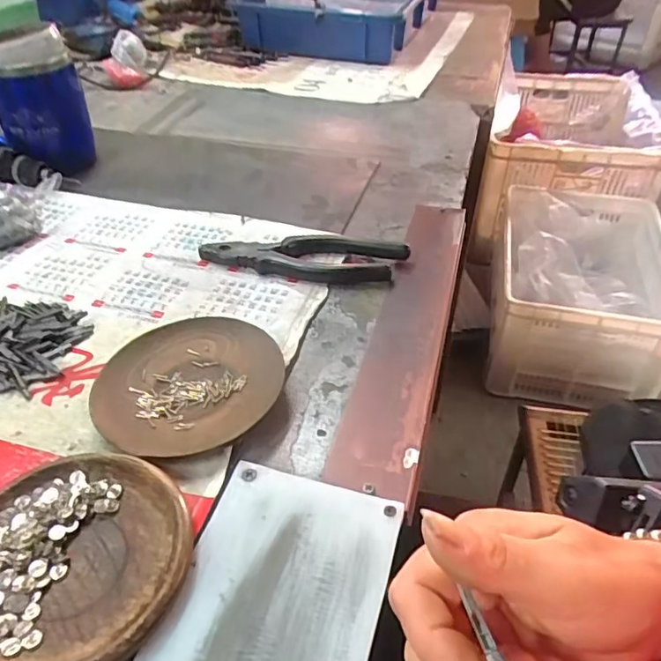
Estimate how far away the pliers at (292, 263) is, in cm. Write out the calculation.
Edges: (201, 259), (408, 259)
Real size across the line of sight ≈ 17.1 cm
Size in the image = 408 - 201 = 207 px
Focal length ≈ 550 px
Depth = focal length · real size / size in the image = 550 · 17.1 / 207 = 45.4 cm
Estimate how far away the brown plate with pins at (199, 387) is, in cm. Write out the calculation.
Edges: (90, 419), (283, 355)
Real size across the line of sight ≈ 12.9 cm
Size in the image = √((283 - 90)² + (419 - 355)²) = 203 px
Depth = focal length · real size / size in the image = 550 · 12.9 / 203 = 35.0 cm
